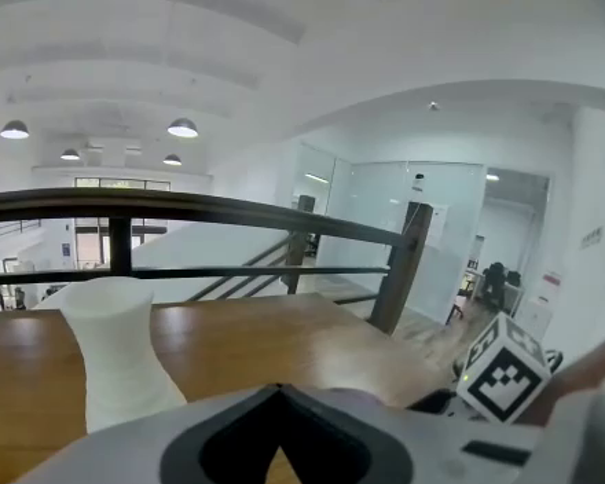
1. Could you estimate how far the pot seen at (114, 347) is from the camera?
Looks like 0.08m.
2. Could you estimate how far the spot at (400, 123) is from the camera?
Looks like 3.29m.
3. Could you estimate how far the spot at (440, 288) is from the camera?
Looks like 2.90m.
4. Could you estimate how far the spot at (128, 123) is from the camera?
Looks like 3.73m.
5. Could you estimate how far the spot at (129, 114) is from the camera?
Looks like 3.52m.
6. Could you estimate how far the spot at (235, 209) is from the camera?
Looks like 0.62m.
